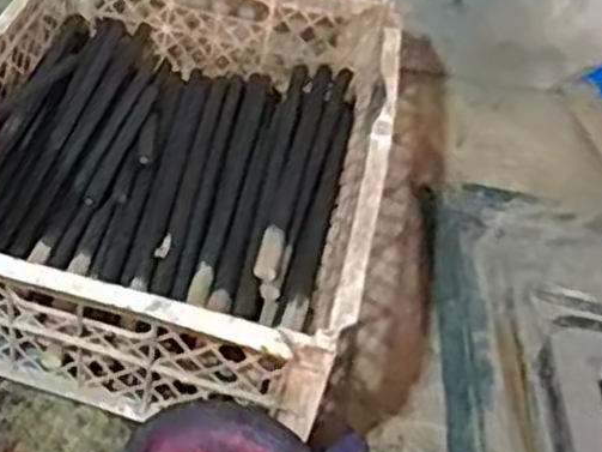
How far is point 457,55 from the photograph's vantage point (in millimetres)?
1016

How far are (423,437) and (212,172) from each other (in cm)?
25.2

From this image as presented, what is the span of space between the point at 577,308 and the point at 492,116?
27.8cm

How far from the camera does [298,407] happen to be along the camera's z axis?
57.9cm

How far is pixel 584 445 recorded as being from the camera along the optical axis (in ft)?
2.08

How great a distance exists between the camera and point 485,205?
2.787 feet

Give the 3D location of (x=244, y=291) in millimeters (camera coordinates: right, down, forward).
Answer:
(-41, 45, 641)

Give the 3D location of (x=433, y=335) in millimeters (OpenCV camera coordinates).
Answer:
(92, 80, 739)

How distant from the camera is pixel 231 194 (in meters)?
0.73

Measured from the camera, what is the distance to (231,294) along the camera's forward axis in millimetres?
641

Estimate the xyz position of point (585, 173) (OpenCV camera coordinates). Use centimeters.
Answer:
(24.9, -5.1, 93.8)

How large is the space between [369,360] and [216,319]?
0.684 feet

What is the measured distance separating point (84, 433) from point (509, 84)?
24.00 inches

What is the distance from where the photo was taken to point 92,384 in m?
0.61

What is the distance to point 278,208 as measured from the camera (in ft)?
2.37

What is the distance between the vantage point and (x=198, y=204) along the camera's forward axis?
28.25 inches

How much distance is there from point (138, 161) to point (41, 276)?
0.763 feet
